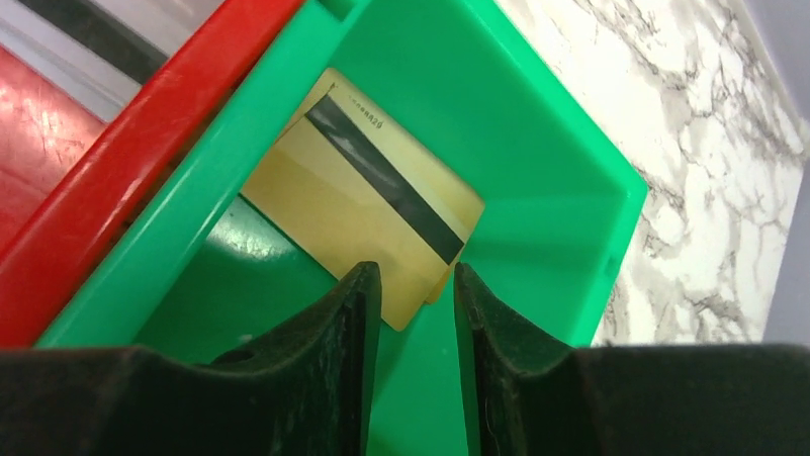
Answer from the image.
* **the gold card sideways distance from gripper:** Left 26mm
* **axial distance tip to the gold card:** 36mm
